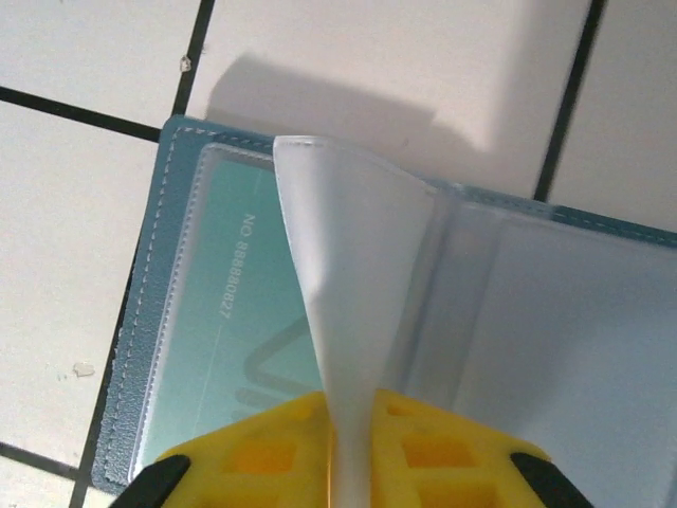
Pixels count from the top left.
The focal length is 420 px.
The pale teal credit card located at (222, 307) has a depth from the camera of 4.2 in.
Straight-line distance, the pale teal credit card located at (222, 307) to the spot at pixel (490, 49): 3.8 in.
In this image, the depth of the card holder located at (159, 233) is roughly 4.3 in.
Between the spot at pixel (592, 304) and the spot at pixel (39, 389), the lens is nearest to the spot at pixel (592, 304).
